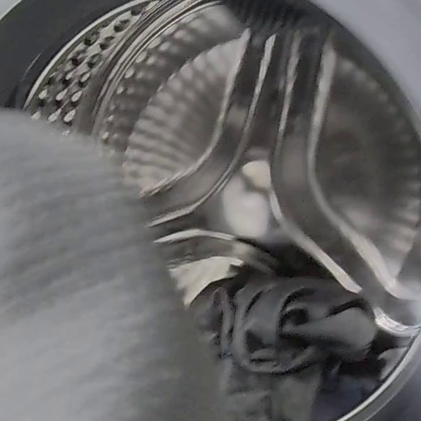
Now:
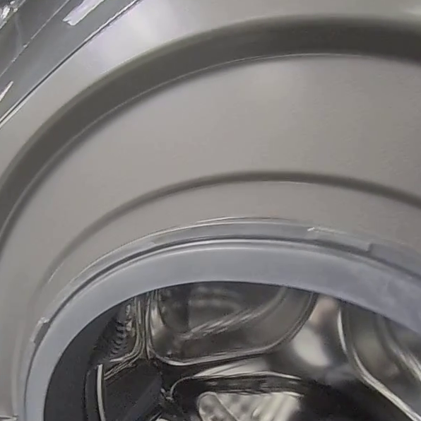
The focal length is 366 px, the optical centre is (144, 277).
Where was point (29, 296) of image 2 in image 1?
out of view
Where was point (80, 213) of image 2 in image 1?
out of view
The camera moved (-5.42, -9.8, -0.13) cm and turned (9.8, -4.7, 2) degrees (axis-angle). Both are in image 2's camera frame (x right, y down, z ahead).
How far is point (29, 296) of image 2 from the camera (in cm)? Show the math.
Same point in image 1: out of view, so can't triangulate
Estimated depth ≈ 22.9 cm
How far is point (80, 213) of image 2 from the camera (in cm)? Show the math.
Same point in image 1: out of view, so can't triangulate
Estimated depth ≈ 18.9 cm
